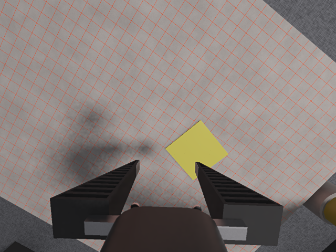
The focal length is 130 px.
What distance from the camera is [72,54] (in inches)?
10.94

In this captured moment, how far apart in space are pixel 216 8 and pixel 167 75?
155 millimetres

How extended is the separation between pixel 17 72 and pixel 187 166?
0.423 meters

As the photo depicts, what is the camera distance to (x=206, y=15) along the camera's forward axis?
261mm

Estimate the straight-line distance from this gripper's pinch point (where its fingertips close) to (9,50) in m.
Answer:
0.407

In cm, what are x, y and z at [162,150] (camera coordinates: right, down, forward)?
(-1.3, 5.8, 31.2)

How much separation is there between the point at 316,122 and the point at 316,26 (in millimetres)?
1174

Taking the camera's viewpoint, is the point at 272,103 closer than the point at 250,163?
Yes

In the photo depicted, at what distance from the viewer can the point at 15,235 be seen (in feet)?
4.219

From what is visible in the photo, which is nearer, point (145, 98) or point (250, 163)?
point (145, 98)

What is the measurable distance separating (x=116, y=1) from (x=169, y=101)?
0.714 feet

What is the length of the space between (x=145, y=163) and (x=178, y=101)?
16.4 cm

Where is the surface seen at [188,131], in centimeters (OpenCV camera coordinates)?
(4.5, 1.2, 29.8)

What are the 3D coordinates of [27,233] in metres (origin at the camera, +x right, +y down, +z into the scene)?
(-1.346, 1.029, 1.279)

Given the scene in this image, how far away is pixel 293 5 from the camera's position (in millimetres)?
911

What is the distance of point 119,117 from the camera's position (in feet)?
0.983

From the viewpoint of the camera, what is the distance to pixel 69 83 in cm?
28.8

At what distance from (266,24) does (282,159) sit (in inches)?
11.49

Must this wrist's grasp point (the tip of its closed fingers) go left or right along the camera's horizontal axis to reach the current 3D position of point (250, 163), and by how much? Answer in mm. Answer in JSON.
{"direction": "right", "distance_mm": 194}

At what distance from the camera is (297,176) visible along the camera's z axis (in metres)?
0.317

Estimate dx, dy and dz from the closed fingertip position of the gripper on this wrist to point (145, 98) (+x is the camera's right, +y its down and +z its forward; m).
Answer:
(-0.049, -0.108, 0.131)

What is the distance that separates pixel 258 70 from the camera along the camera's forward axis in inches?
10.91

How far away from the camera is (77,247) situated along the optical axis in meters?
1.299
